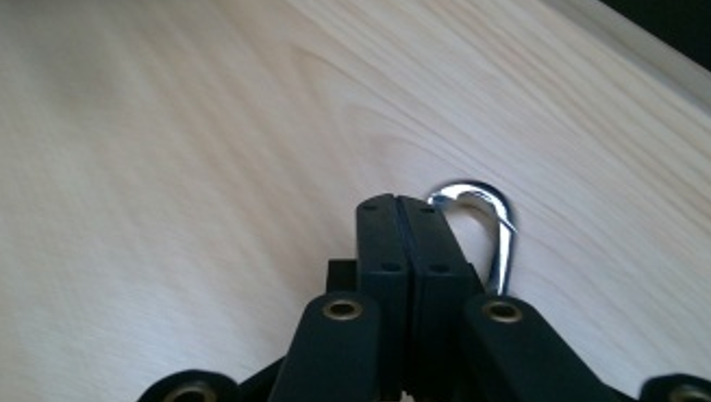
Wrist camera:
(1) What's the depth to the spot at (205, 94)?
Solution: 15.2 centimetres
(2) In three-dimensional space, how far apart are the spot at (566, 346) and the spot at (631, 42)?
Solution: 12.7 centimetres
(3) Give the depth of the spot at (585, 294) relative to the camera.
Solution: 11.1 centimetres
